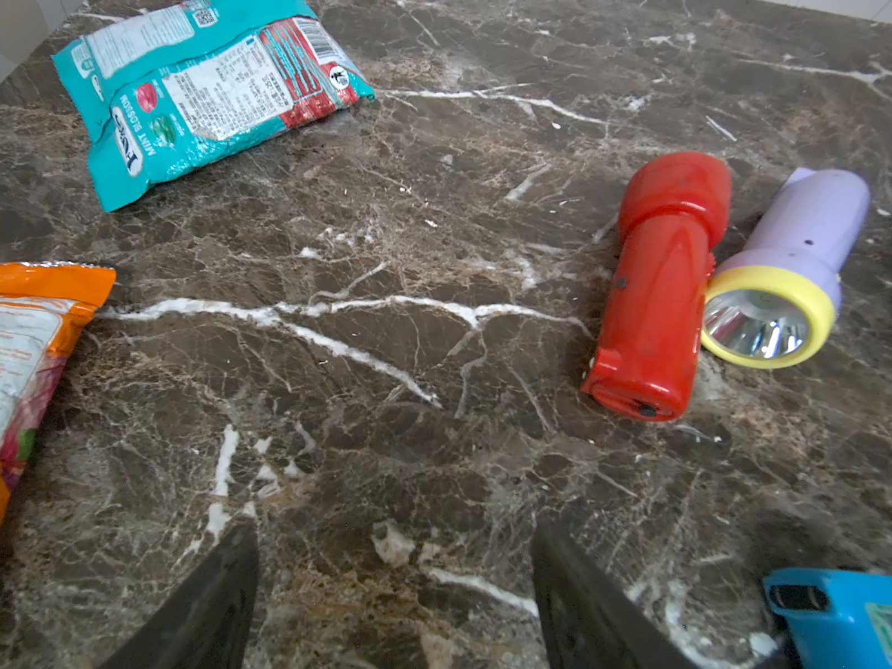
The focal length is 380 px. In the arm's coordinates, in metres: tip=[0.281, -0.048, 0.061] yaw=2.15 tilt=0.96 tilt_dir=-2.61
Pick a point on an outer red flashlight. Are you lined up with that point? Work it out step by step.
Outer red flashlight: at (675, 205)
Going straight down, the gripper lands at: (385, 547)
Gap right in the picture ≈ 0.132 m
Gap up in the picture ≈ 0.130 m
Picture right, in the arm's axes = (cos(yaw), sin(yaw)) = (cos(2.15), sin(2.15)) = (-0.547, 0.837)
Picture up, in the arm's axes = (-sin(yaw), cos(yaw)) = (-0.837, -0.547)
Move = gap right × picture right + gap up × picture up = 0.132 × (-0.547, 0.837) + 0.130 × (-0.837, -0.547) = (-0.181, 0.039) m
Target = tip + move = (0.281, -0.048) + (-0.181, 0.039) = (0.100, -0.009) m
Distance to move = √((-0.181)² + 0.039²) = 0.185 m
Lined up (within 0.02 m)? 0.185 ≥ 0.02, so no
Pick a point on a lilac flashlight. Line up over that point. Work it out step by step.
Lilac flashlight: at (775, 286)
Going straight down, the gripper lands at: (385, 547)
Gap right in the picture ≈ 0.155 m
Gap up in the picture ≈ 0.086 m
Picture right, in the arm's axes = (cos(yaw), sin(yaw)) = (cos(2.15), sin(2.15)) = (-0.547, 0.837)
Picture up, in the arm's axes = (-sin(yaw), cos(yaw)) = (-0.837, -0.547)
Move = gap right × picture right + gap up × picture up = 0.155 × (-0.547, 0.837) + 0.086 × (-0.837, -0.547) = (-0.157, 0.083) m
Target = tip + move = (0.281, -0.048) + (-0.157, 0.083) = (0.124, 0.035) m
Distance to move = √((-0.157)² + 0.083²) = 0.178 m
Lined up before the move (within 0.02 m)? 0.178 ≥ 0.02, so no
